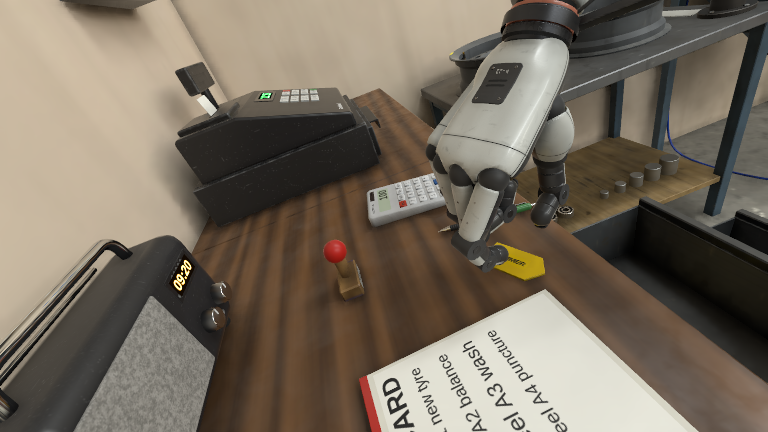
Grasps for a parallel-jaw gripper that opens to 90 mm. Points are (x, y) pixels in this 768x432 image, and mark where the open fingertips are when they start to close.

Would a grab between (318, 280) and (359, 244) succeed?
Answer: Yes

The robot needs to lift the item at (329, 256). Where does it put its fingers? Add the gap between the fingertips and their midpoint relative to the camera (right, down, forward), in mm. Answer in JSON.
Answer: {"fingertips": [[322, 268], [358, 254]], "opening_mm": 49, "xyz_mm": [-56, 58, 424]}

